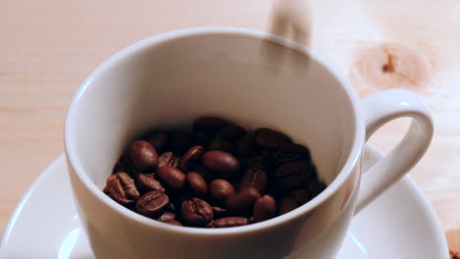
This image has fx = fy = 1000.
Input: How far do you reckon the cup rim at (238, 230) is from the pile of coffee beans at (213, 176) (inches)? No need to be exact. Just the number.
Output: 2
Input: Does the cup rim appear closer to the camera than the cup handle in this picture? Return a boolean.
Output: True
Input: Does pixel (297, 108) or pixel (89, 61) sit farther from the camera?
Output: pixel (89, 61)
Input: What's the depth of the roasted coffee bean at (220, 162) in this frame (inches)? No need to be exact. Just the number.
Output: 11
